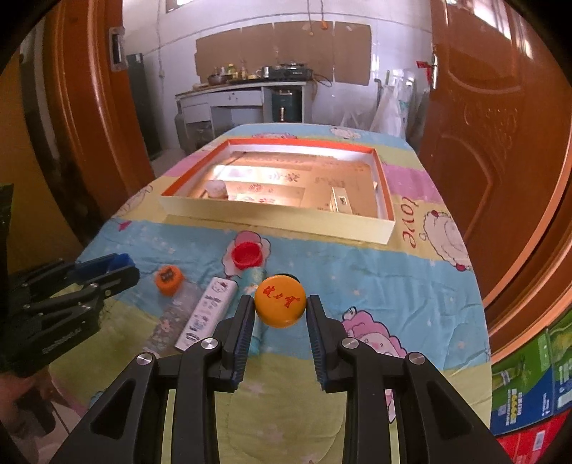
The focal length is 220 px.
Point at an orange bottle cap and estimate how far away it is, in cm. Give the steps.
Pixel: (281, 297)
Opposite edges: (254, 301), (306, 301)
Apparent span = 306 - 254 = 52 px
Physical span ≈ 2.8 cm
Depth = focal length · physical span / apparent span = 220 · 2.8 / 52 = 11.8 cm
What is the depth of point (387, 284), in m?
0.192
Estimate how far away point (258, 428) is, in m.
0.111
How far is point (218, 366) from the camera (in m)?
0.072
